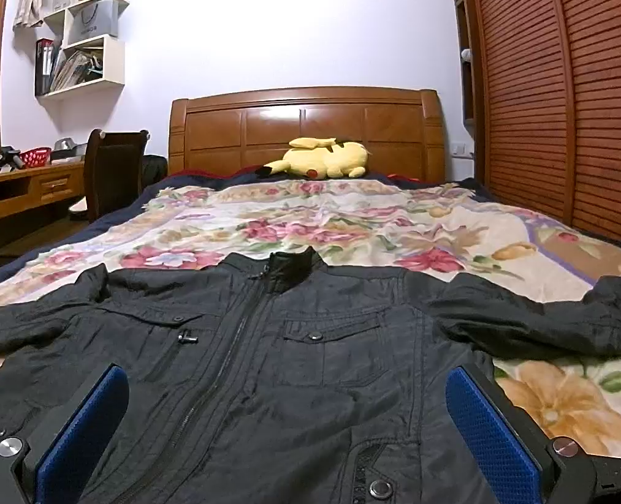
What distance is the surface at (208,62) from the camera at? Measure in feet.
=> 6.3 feet
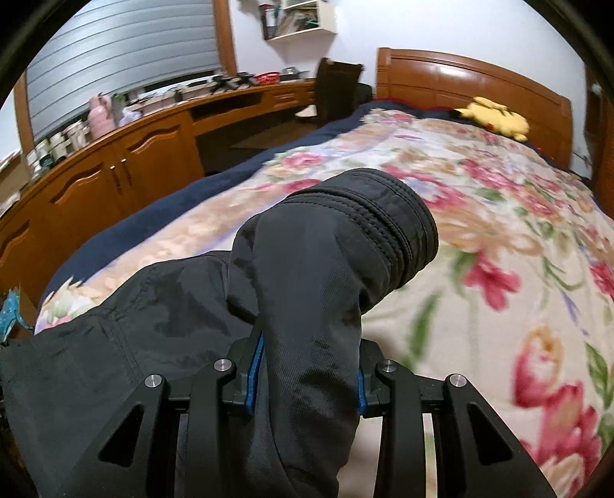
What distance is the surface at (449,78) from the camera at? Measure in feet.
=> 3.3 feet
